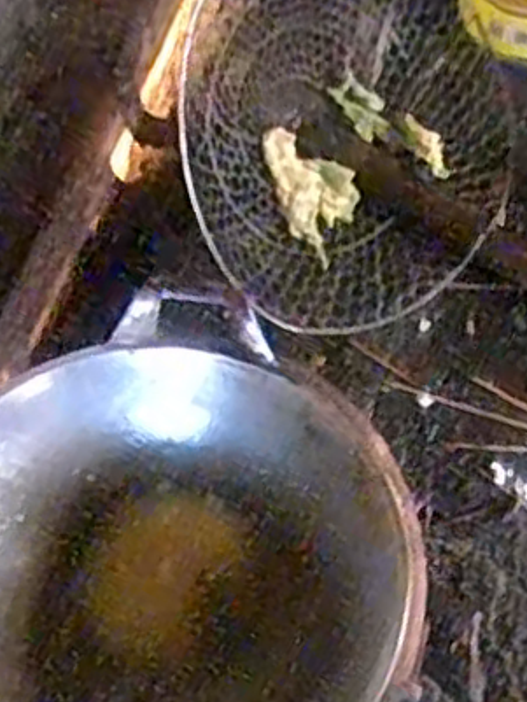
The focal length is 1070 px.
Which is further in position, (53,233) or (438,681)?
(53,233)

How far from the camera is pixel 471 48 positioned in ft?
3.222

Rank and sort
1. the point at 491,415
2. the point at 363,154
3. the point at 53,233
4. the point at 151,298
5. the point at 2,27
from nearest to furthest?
the point at 151,298, the point at 491,415, the point at 363,154, the point at 2,27, the point at 53,233

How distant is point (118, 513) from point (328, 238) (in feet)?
1.083

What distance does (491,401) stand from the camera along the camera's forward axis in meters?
0.853

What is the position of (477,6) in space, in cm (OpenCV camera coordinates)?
(18.5, -29.4, 95.5)

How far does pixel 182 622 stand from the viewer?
25.80 inches

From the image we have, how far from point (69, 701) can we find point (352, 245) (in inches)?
17.75

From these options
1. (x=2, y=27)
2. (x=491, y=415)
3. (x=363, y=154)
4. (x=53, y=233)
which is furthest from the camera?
(x=53, y=233)

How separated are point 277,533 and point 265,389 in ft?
0.303

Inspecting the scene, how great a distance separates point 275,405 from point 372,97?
40.1 cm

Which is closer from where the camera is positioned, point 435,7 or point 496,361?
point 496,361

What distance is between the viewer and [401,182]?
3.072 ft

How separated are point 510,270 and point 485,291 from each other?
2.8cm

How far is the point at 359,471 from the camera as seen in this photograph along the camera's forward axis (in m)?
0.638

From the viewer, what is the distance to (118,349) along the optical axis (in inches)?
26.58

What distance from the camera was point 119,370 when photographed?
0.679 meters

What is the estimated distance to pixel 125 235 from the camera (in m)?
1.584

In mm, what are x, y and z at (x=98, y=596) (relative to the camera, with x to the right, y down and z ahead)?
(-102, 152, 657)

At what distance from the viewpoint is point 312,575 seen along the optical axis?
0.664 m

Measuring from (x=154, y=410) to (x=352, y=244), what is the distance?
0.962ft

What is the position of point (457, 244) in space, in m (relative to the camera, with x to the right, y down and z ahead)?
(0.163, -0.089, 0.907)

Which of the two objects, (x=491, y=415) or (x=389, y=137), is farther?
(x=389, y=137)
